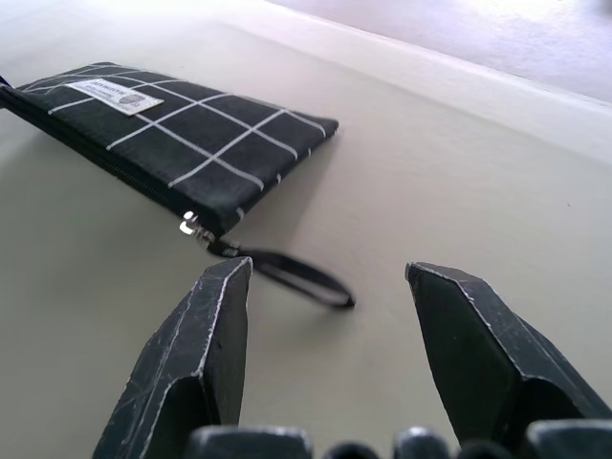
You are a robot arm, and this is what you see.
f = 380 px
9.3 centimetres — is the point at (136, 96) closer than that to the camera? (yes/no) no
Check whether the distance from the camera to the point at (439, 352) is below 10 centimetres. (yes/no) yes
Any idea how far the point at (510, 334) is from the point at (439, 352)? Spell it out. two centimetres
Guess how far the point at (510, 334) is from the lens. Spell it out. six centimetres
